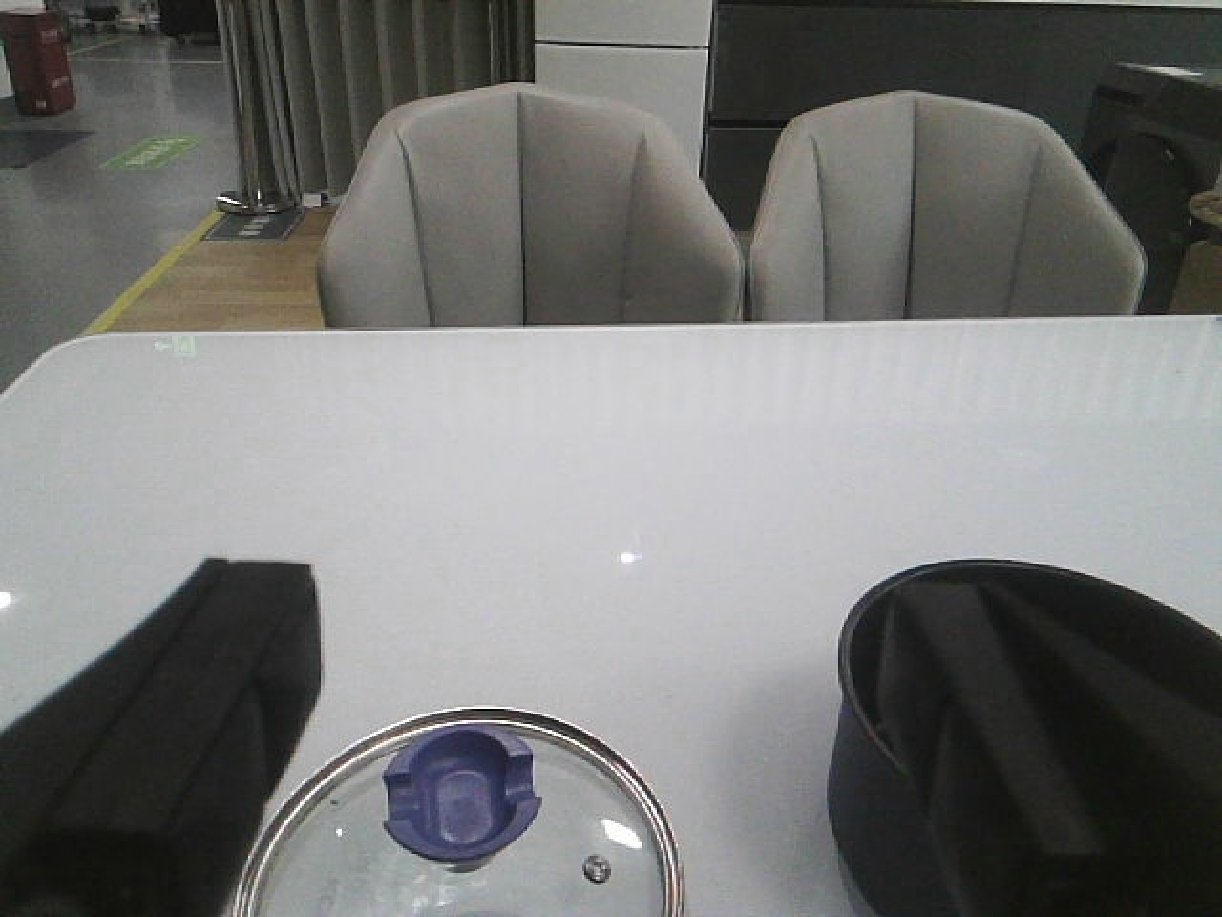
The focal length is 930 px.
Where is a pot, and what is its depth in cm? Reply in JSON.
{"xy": [860, 782], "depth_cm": 35.1}
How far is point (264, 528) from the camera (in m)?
0.595
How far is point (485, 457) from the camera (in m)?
0.680
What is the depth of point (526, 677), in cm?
48.1
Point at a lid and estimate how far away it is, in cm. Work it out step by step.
Pixel: (575, 843)
Edge pixels: (275, 812), (663, 812)
Span in the image = 663 − 275 = 388 px
Physical span ≈ 16.5 cm
Distance from the camera = focal length × physical span ÷ span in the image = 930 × 16.5 ÷ 388 = 39.5 cm
